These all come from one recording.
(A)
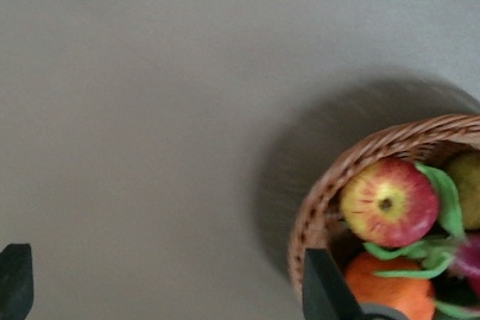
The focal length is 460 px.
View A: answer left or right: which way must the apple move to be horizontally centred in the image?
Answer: Left
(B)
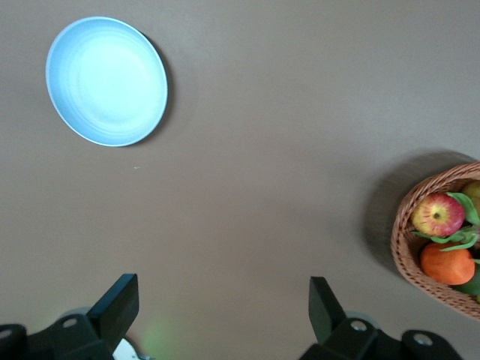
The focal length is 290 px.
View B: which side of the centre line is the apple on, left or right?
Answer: Right
